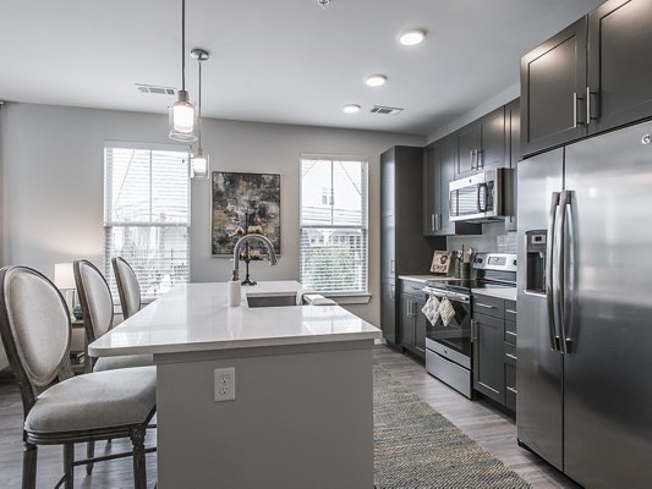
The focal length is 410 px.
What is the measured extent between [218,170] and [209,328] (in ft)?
11.4

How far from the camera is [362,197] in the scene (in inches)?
208

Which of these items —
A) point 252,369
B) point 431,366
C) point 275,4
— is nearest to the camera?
point 252,369

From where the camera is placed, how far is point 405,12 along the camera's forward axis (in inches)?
101

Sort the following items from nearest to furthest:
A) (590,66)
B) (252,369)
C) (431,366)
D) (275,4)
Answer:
(252,369) < (590,66) < (275,4) < (431,366)

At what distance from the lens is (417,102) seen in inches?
166

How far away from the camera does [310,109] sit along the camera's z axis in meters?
4.47

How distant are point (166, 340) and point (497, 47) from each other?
119 inches

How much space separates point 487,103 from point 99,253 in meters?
4.46

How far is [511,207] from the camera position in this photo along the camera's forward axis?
3379mm

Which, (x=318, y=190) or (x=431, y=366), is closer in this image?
(x=431, y=366)

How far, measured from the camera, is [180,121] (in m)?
2.12

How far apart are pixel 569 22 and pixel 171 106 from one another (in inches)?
102

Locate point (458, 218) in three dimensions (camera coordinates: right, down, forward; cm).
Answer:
(133, -27, 406)

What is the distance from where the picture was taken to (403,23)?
2702 millimetres

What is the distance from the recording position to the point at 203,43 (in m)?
2.98

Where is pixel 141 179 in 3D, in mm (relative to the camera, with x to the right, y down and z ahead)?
(-2090, -743, 4664)

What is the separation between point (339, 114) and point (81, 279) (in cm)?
332

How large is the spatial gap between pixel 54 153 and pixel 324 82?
3.03 m

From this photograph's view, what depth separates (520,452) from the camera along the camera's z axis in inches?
97.7

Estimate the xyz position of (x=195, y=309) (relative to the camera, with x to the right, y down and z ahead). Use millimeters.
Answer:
(-680, 340, 2134)

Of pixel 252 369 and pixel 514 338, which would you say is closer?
pixel 252 369
